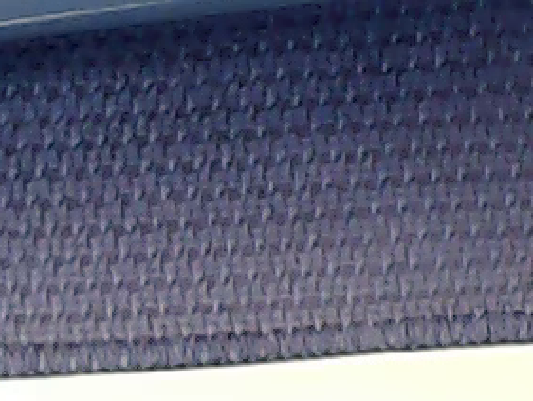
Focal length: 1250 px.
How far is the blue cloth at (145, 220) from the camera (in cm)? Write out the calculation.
Physical size ~ 8.7 cm
Opposite edges: (132, 26), (155, 367)
Size in pixels = sqrt((155 - 132)**2 + (367 - 26)**2) = 342 px
Distance = focal length * physical size / size in pixels = 1250 * 8.7 / 342 = 31.8 cm
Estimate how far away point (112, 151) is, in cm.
31.5
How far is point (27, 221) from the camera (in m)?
0.318
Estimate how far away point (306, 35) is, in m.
0.310
